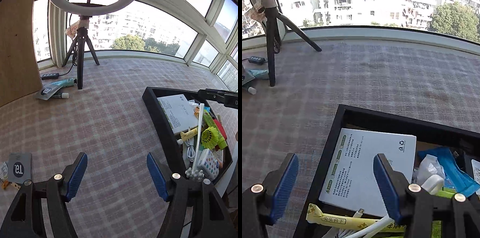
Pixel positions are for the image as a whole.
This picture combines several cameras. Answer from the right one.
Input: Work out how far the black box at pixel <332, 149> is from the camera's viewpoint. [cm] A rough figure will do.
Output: 24 centimetres
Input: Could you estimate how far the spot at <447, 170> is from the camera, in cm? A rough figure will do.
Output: 23 centimetres
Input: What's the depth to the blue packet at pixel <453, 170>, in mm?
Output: 226 millimetres
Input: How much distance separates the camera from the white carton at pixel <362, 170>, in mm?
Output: 222 millimetres
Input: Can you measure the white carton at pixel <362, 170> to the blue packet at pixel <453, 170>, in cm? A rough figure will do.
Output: 15 centimetres
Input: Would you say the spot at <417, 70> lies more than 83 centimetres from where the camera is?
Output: No
